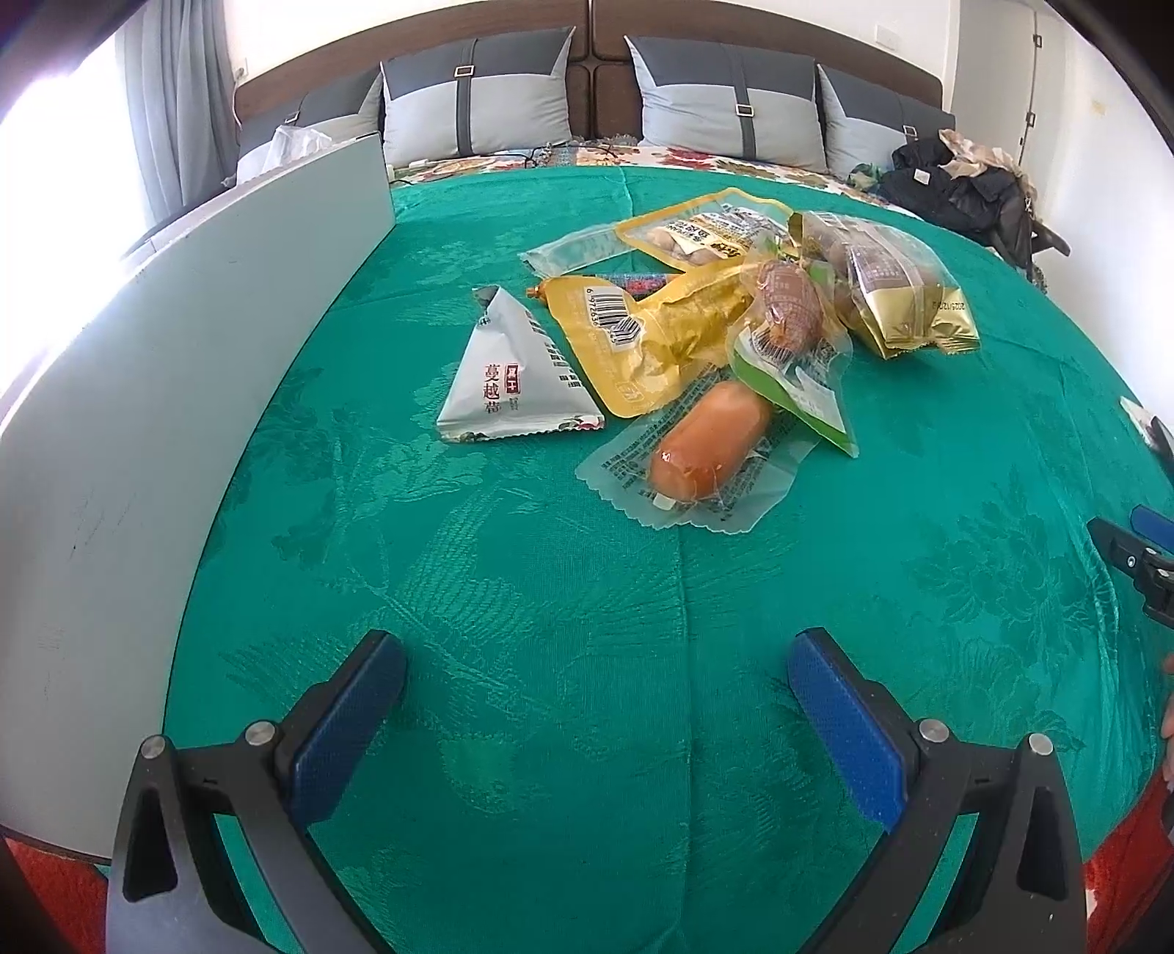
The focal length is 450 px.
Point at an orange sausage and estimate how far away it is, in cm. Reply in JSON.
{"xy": [709, 441], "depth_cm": 13.5}
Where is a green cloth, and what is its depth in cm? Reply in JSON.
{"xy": [558, 588], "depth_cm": 12.4}
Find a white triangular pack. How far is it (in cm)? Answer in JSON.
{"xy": [511, 375], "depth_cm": 14.3}
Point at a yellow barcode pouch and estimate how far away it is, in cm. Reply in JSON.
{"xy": [646, 331], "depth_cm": 16.9}
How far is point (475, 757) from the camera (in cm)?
9.5
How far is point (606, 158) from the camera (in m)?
0.82
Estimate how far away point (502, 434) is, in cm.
15.3
